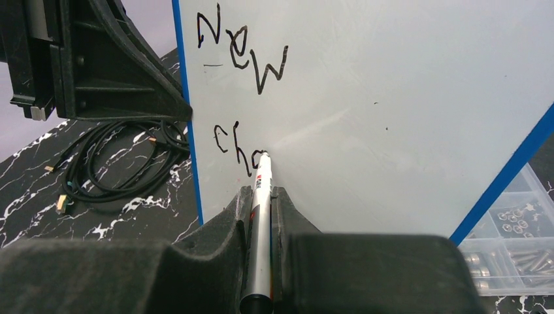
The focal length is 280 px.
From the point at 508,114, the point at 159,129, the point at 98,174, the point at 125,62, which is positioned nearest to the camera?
the point at 508,114

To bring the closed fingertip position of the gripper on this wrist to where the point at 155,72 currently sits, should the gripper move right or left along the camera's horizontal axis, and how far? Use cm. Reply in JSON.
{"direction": "left", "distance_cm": 7.6}

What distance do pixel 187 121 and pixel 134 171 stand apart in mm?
231

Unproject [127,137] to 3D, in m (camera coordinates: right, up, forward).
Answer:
(-0.245, 0.037, 0.461)

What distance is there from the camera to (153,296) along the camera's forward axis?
30 mm

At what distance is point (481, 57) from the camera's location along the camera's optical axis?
113mm

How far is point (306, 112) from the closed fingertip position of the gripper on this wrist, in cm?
5.6

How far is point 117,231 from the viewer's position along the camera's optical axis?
36.5 cm

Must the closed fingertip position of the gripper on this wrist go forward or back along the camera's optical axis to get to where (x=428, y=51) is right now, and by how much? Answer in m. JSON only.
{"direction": "back", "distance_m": 0.028}

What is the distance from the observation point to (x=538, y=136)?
0.381ft

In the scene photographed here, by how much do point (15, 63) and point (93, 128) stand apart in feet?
1.19

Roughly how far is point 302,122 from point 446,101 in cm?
7.7

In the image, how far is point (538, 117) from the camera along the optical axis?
0.11 meters

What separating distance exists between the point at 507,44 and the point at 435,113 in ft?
0.12

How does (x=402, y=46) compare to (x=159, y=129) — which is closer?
(x=402, y=46)

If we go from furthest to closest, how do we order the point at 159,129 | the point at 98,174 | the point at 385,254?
the point at 159,129
the point at 98,174
the point at 385,254

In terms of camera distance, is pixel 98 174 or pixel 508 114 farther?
pixel 98 174

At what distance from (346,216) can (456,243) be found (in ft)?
0.21

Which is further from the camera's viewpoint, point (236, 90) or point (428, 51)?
point (236, 90)

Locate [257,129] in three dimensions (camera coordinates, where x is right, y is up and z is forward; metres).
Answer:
(-0.014, 0.021, 0.197)

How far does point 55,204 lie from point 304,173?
1.289 feet

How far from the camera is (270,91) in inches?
6.96

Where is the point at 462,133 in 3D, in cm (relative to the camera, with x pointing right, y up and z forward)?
(8.6, 1.2, 13.0)

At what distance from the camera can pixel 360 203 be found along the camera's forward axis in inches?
7.04

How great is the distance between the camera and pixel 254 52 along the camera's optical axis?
169mm

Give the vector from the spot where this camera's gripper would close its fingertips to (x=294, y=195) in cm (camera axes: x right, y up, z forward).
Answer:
(2.0, -0.9, 5.7)

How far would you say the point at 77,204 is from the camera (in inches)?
15.50
